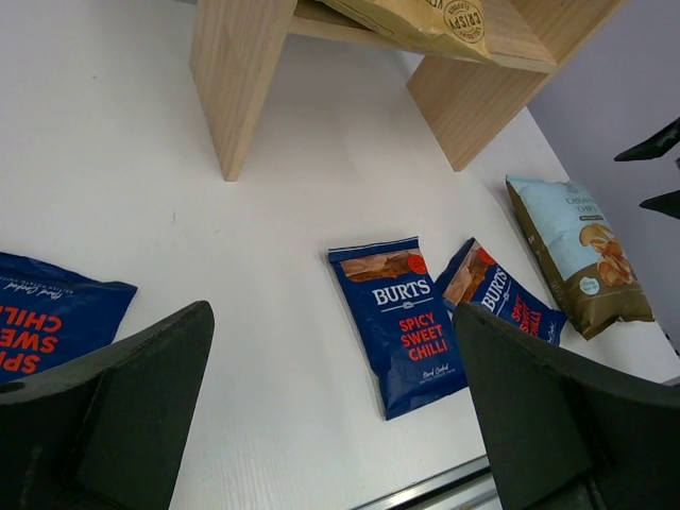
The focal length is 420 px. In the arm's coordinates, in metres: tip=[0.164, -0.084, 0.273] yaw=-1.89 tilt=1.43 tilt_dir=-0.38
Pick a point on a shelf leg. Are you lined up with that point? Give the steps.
Shelf leg: at (239, 34)
Where the gripper would land, going straight down: (216, 428)
Gap right in the image ≈ -0.056 m, ignoring height (the point only appears right of the landing spot because of the viewpoint)
Gap up in the image ≈ 0.326 m
Image right, in the arm's axes = (cos(yaw), sin(yaw)) = (cos(-1.89), sin(-1.89)) = (-0.314, -0.949)
Image up, in the arm's axes = (-sin(yaw), cos(yaw)) = (0.949, -0.314)
Move = gap right × image right + gap up × image up = -0.056 × (-0.314, -0.949) + 0.326 × (0.949, -0.314) = (0.327, -0.049) m
New position = tip + move = (0.164, -0.084) + (0.327, -0.049) = (0.491, -0.133) m
Length of the move = √(0.327² + (-0.049)²) = 0.331 m
Lined up (within 0.02 m)? 0.331 ≥ 0.02, so no
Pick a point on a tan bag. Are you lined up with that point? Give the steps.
Tan bag: at (447, 27)
Where the gripper would land, going straight down: (216, 428)
Gap right in the image ≈ 0.119 m
Gap up in the image ≈ 0.319 m
Image right, in the arm's axes = (cos(yaw), sin(yaw)) = (cos(-1.89), sin(-1.89)) = (-0.314, -0.949)
Image up, in the arm's axes = (-sin(yaw), cos(yaw)) = (0.949, -0.314)
Move = gap right × image right + gap up × image up = 0.119 × (-0.314, -0.949) + 0.319 × (0.949, -0.314) = (0.265, -0.213) m
New position = tip + move = (0.164, -0.084) + (0.265, -0.213) = (0.429, -0.297) m
Length of the move = √(0.265² + (-0.213)²) = 0.340 m
Lined up (within 0.02 m)? 0.340 ≥ 0.02, so no
